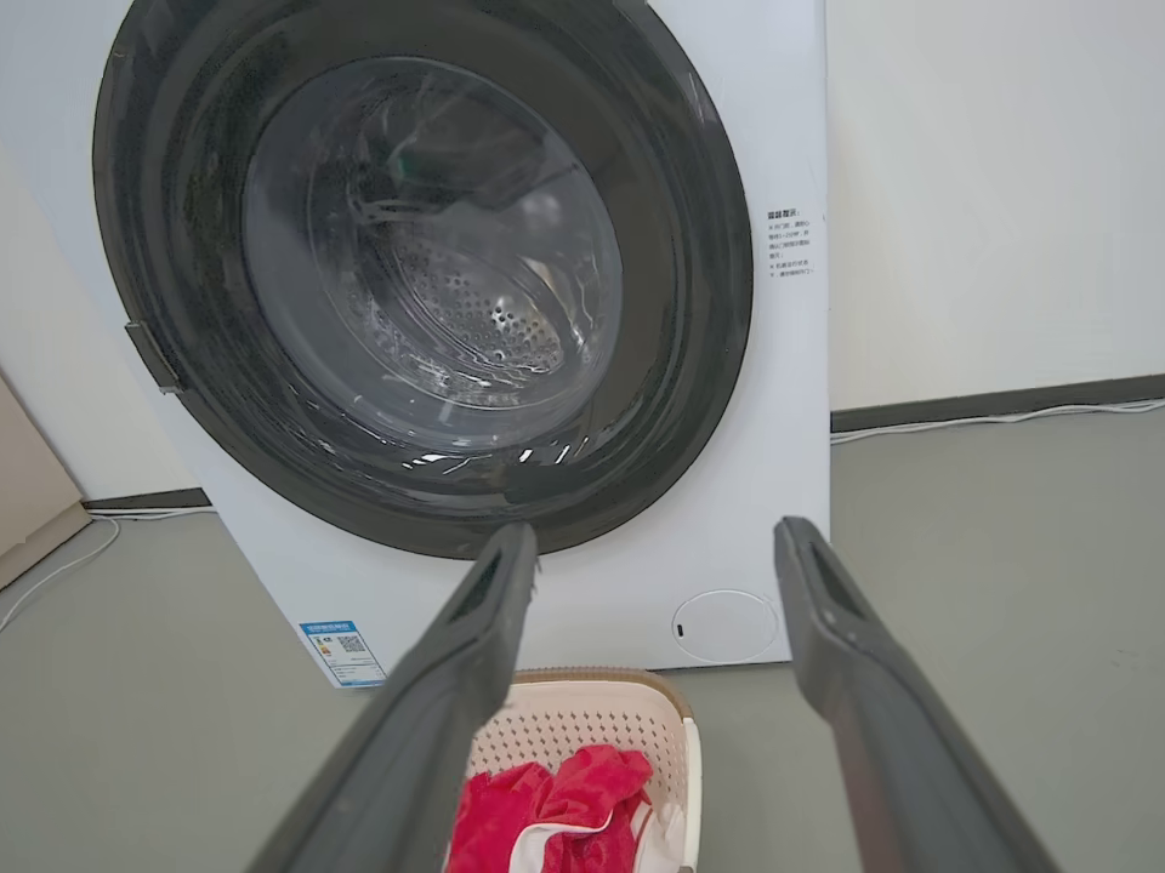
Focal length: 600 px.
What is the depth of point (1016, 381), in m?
0.912
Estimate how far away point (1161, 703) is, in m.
0.535
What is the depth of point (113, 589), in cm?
106.1
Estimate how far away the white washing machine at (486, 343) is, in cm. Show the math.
Actual span ≈ 56.6 cm
Edge pixels: (120, 343), (825, 343)
Span in pixels = 825 − 120 = 705 px
Depth = focal length × actual span / span in pixels = 600 × 56.6 / 705 = 48.2 cm
